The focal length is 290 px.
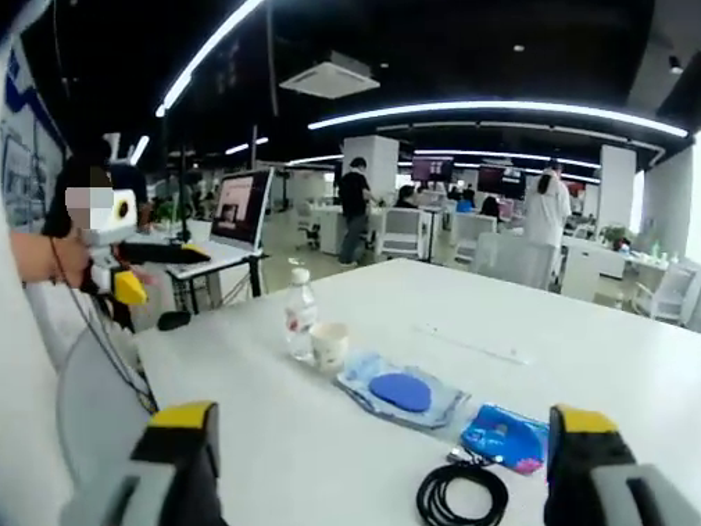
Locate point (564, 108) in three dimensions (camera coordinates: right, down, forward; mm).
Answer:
(2743, -2139, 2688)

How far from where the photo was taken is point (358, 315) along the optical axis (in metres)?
0.76

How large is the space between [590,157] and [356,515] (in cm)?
657.6

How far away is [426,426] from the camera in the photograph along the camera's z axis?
357 mm

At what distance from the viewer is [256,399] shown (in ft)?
1.40

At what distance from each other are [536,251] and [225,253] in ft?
4.47

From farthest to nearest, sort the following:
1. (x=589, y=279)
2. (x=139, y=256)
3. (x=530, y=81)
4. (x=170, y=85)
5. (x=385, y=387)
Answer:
(x=170, y=85) > (x=530, y=81) > (x=589, y=279) > (x=385, y=387) > (x=139, y=256)

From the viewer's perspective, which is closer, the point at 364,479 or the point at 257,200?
the point at 364,479

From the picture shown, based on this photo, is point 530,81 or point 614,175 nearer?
point 530,81

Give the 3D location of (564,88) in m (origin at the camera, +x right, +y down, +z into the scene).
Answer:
(2.494, -2.217, 2.340)

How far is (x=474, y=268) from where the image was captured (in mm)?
1471

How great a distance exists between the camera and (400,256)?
10.528ft

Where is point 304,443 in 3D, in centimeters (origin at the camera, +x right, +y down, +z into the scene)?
(-6.9, 24.4, 34.1)

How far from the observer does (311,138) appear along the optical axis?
6.00 metres

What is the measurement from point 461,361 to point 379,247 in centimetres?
275.9

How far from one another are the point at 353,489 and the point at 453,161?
393.6 cm

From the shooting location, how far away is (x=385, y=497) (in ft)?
0.83

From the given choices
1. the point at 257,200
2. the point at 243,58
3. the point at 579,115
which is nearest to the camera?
the point at 243,58

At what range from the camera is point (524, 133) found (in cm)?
459.0

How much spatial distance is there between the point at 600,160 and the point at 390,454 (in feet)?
19.93

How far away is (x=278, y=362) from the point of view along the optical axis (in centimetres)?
53.9

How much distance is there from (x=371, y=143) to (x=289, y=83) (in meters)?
3.12

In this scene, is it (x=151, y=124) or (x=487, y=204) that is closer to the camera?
(x=487, y=204)
